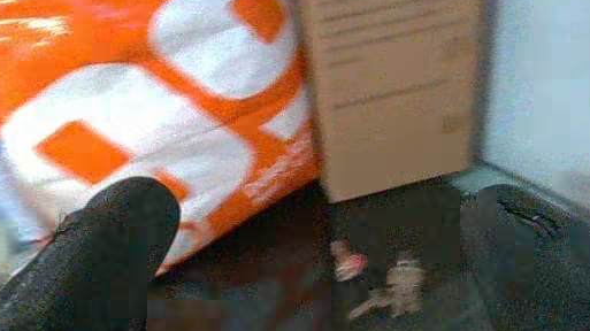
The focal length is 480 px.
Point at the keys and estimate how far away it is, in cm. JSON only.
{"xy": [385, 291], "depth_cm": 41.2}
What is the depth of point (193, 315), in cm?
43.0
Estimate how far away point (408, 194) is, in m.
0.518
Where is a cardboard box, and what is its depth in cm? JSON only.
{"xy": [392, 35], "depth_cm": 43.7}
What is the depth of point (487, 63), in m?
0.516
